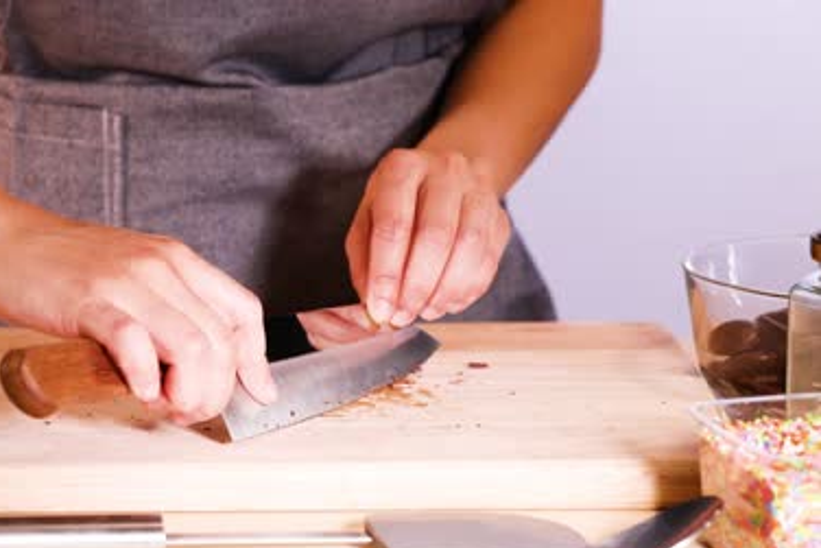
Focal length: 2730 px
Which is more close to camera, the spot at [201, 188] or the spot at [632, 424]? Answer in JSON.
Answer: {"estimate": "spot at [632, 424]"}
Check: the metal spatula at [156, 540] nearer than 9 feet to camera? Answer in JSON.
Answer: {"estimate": true}
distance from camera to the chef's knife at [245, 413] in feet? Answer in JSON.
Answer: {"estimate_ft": 4.4}
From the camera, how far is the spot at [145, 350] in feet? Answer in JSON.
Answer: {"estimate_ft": 4.1}
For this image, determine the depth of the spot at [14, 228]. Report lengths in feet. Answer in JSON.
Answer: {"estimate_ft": 4.4}
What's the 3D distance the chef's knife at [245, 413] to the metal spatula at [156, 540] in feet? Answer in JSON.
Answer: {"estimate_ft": 0.4}
